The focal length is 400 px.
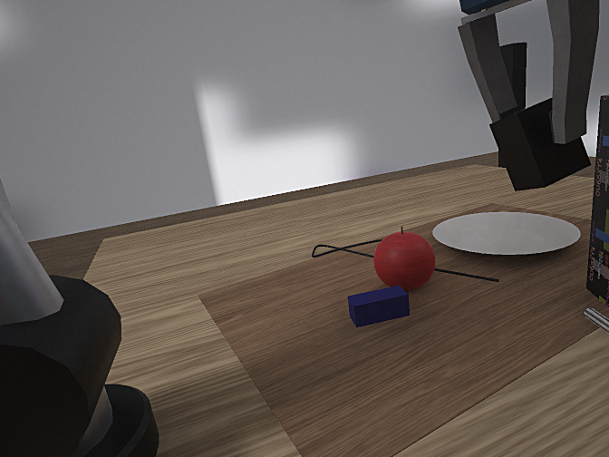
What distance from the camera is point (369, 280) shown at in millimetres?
568

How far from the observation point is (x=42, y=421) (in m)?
0.246

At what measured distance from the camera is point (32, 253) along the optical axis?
11.00 inches

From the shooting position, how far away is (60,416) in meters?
0.248

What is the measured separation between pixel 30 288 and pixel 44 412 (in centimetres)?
7.5

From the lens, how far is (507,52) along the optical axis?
2.051 m

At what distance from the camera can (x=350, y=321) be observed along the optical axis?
468mm

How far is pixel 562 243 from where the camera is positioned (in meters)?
0.559

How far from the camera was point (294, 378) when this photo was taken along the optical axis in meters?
0.383

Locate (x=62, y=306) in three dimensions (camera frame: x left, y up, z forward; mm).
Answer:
(166, -54, 286)

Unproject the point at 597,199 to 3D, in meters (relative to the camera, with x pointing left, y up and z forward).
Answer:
(-0.320, 0.031, 0.420)

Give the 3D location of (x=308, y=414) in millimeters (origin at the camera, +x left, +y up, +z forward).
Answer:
(-4, -156, 335)

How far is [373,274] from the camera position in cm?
58.7
